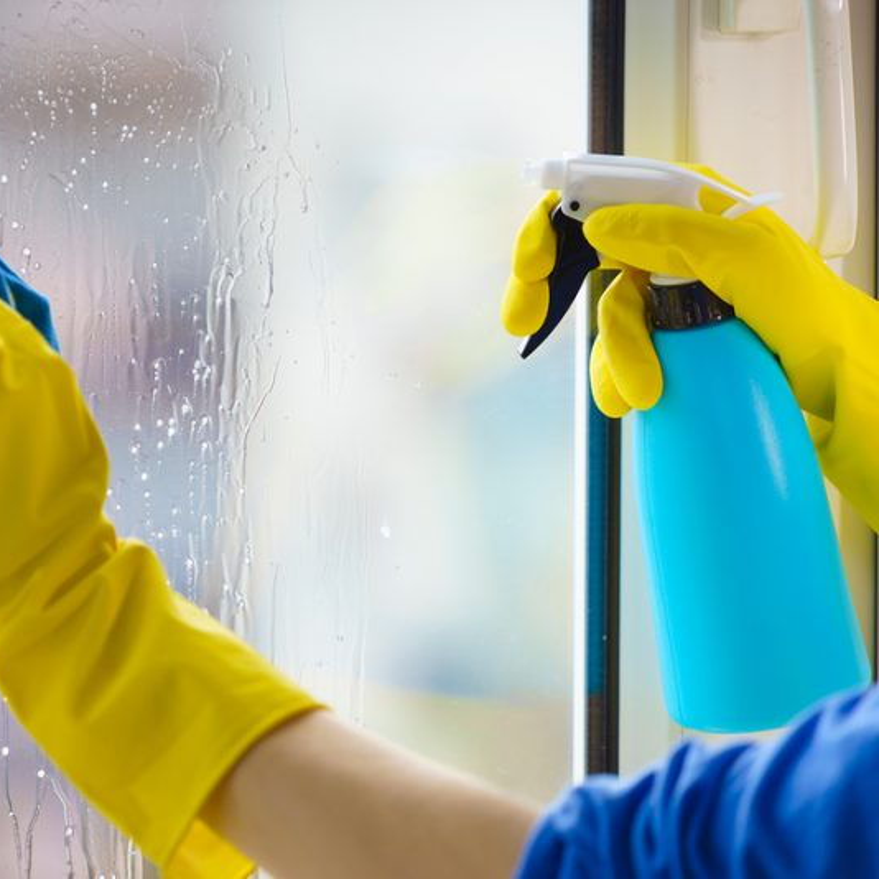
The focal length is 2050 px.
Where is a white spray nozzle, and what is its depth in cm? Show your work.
Pixel: (629, 183)
Opposite edges: (524, 176), (777, 196)
Apparent size = sqrt((777 - 524)^2 + (196 - 176)^2) = 254 px
Real size ≈ 10.4 cm
Depth = focal length * real size / apparent size = 2050 * 10.4 / 254 = 83.9 cm
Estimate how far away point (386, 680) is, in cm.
95.9
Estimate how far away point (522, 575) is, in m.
0.997
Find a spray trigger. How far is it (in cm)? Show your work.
Pixel: (563, 275)
Opposite edges: (529, 356), (578, 221)
Apparent size = sqrt((578 - 529)^2 + (356 - 221)^2) = 144 px
Real size ≈ 6.1 cm
Depth = focal length * real size / apparent size = 2050 * 6.1 / 144 = 86.8 cm
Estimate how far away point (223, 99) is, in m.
0.906
